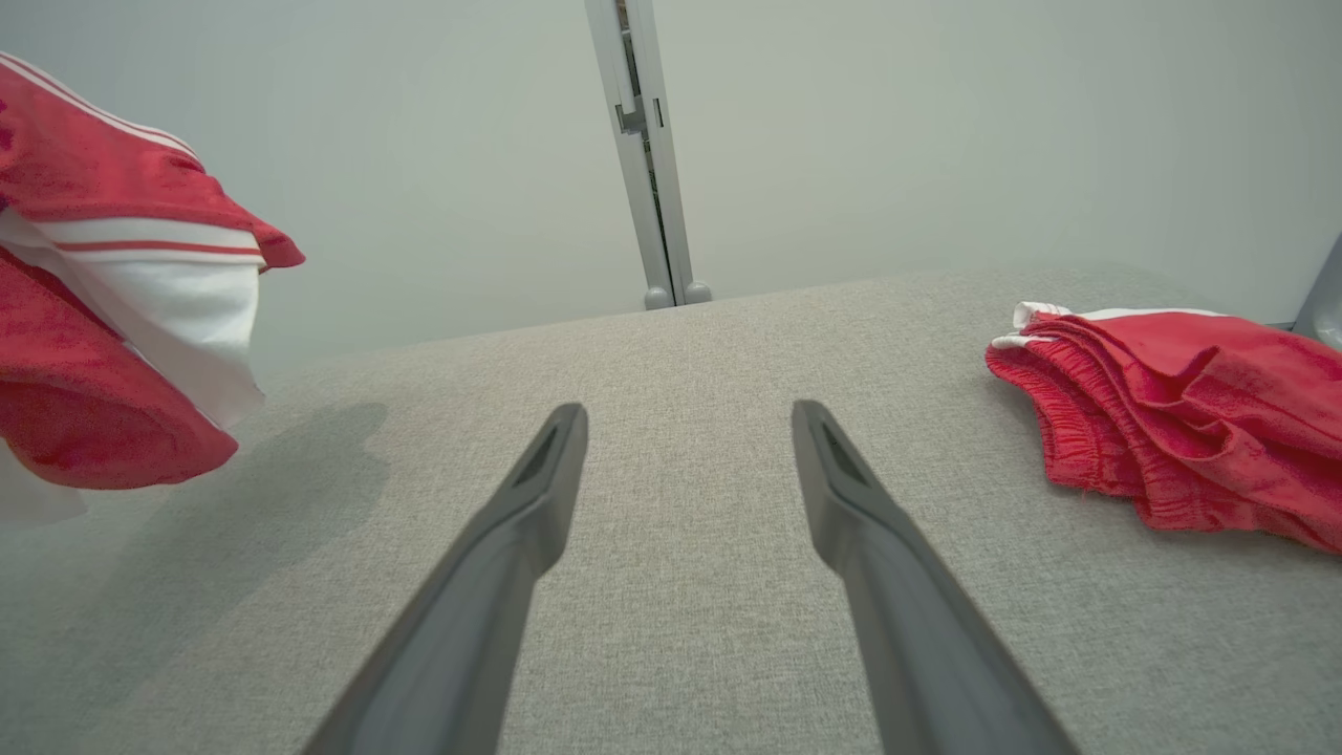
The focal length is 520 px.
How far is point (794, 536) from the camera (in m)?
0.24
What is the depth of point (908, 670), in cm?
6.1
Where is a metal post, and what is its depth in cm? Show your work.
Pixel: (645, 157)
Endpoints: (618, 156), (673, 145)
Apparent size = sqrt((673 - 618)^2 + (156 - 145)^2) = 56 px
Real size: about 7.7 cm
Distance = focal length * real size / apparent size = 520 * 7.7 / 56 = 71.5 cm
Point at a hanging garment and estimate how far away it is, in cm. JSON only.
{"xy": [116, 316], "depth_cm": 21.0}
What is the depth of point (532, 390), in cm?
37.4
